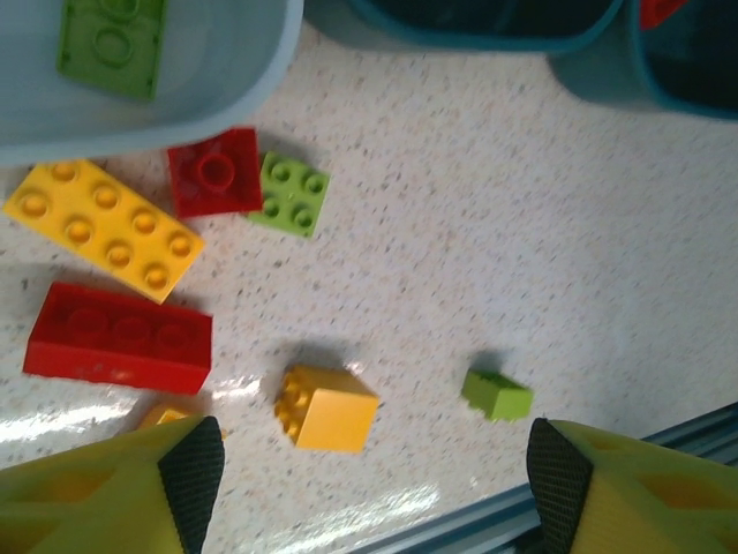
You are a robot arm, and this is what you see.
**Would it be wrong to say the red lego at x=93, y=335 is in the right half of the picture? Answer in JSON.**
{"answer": "yes"}

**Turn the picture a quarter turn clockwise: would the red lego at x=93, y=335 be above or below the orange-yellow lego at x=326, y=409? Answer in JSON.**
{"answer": "above"}

